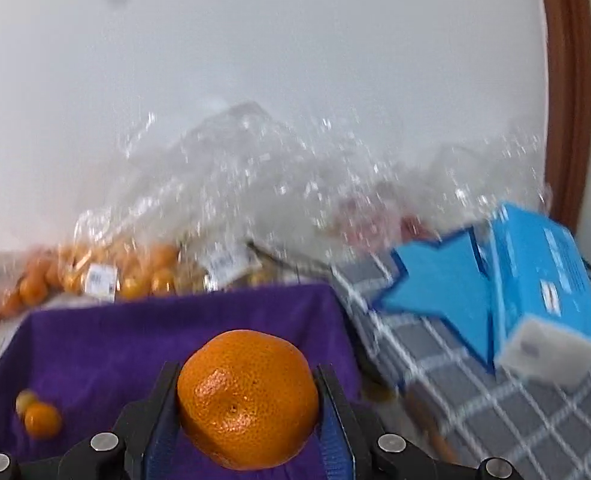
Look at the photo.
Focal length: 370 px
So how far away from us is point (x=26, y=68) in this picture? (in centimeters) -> 34.9 cm
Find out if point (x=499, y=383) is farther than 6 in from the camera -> yes
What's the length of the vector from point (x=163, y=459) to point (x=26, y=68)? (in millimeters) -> 505 mm
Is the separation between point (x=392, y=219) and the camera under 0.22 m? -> no
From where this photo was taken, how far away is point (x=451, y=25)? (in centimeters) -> 38.1 cm
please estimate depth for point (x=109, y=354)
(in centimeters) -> 31.0 cm
